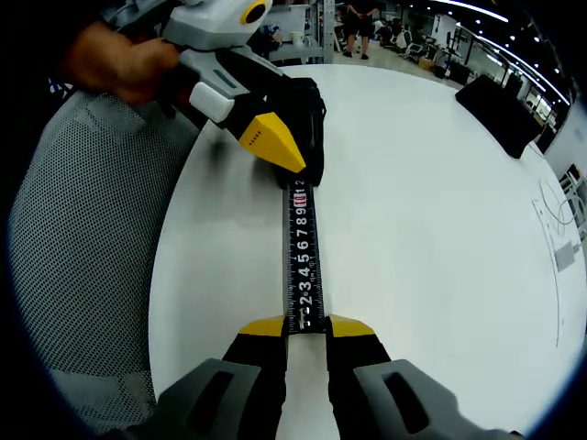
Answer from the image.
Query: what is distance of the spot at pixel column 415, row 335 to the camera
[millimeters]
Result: Maybe 112 mm.
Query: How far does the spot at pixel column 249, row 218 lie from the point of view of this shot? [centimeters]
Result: The depth is 16.6 cm.
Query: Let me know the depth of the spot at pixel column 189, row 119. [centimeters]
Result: Around 23.7 cm.
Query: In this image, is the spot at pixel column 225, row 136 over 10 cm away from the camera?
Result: yes
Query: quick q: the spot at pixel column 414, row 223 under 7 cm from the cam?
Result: no
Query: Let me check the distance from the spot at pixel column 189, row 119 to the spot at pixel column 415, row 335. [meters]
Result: It comes to 0.384 m.
